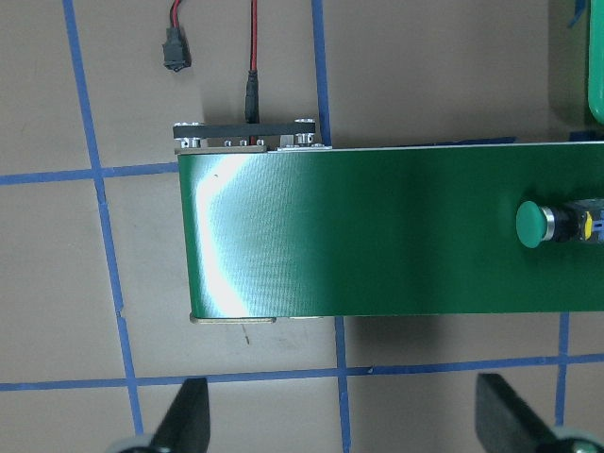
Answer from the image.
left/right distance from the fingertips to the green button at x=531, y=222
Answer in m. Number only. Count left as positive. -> -0.170
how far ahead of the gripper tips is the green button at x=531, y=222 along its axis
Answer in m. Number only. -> 0.201
